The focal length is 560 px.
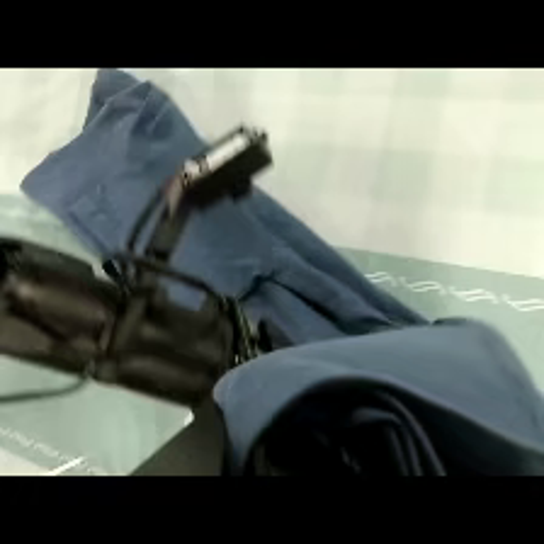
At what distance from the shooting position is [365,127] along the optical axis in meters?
0.431

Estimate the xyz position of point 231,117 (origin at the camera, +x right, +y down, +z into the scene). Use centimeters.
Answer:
(-0.4, -15.9, 48.1)

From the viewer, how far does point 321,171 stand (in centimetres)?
44.4

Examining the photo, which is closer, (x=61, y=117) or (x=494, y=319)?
(x=494, y=319)

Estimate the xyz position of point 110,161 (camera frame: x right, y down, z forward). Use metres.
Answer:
(-0.113, -0.126, 0.499)

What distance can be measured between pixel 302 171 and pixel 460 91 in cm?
12.7

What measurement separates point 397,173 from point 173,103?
0.211 meters

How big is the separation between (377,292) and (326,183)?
9.8 centimetres

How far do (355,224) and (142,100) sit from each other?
22.4 centimetres

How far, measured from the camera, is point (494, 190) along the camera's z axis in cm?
39.0

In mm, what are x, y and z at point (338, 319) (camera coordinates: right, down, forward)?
(76, 13, 415)

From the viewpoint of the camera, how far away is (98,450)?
0.526 metres

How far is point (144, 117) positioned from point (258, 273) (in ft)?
0.600

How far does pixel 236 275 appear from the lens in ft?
1.429

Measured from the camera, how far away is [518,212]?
382 millimetres

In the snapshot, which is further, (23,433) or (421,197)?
(23,433)

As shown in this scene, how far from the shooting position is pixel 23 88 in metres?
0.590

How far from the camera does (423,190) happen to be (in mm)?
410

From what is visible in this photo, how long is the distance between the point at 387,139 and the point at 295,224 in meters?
0.094

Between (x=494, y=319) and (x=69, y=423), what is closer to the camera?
(x=494, y=319)

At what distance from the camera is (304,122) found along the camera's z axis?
1.484 feet
